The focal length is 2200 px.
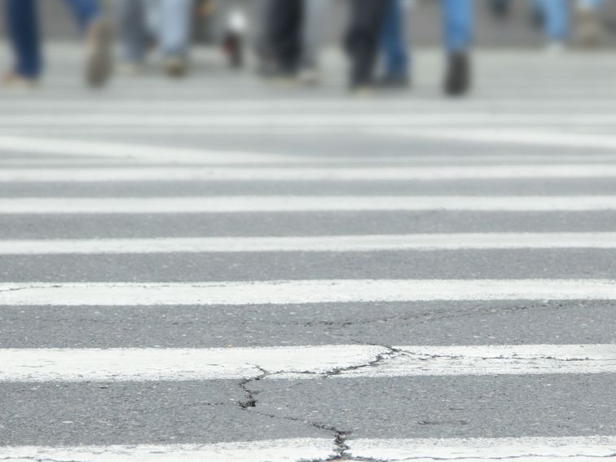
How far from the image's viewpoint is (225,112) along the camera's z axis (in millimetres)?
11667

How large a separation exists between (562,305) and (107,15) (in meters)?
6.79

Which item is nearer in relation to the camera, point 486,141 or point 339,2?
point 486,141

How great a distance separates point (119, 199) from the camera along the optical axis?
335 inches

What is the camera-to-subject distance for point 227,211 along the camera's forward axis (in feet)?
26.9

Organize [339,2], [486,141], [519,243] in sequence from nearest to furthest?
1. [519,243]
2. [486,141]
3. [339,2]

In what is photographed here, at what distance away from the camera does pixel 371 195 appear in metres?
8.60

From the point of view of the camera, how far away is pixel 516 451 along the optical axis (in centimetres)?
492

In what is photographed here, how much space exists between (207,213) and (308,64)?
5561 millimetres

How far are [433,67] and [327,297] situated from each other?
846 centimetres

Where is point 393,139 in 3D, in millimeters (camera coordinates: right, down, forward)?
(401, -429, 10404)

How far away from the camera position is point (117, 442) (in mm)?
5025

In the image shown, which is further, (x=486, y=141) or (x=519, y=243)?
(x=486, y=141)

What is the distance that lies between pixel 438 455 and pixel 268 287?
1949 millimetres

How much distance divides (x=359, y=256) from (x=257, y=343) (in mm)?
1330

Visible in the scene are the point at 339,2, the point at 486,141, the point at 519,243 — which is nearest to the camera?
the point at 519,243

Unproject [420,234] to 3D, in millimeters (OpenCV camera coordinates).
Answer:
(391, 11, 7695)

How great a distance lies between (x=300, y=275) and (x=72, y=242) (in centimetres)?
98

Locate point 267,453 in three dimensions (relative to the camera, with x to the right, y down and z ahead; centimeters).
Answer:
(-9, 50, 491)

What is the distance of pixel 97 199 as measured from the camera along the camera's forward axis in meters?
8.51

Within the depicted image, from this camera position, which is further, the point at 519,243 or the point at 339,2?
the point at 339,2

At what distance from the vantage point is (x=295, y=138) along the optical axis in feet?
34.3

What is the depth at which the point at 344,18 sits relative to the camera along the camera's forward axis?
19178 mm
